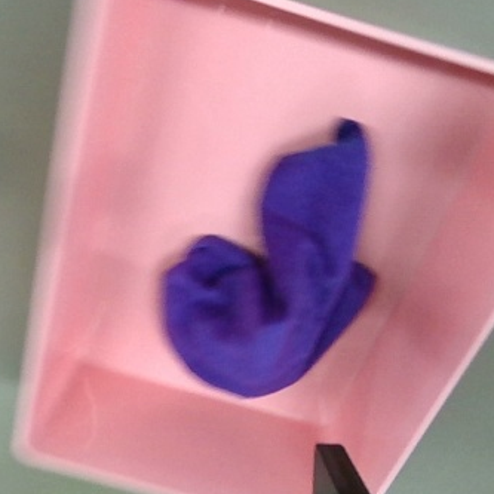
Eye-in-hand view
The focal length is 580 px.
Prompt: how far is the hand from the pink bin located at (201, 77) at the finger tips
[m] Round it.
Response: It's 0.25 m.

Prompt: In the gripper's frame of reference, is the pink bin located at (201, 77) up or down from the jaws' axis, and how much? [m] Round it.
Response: Move the gripper 0.14 m up.

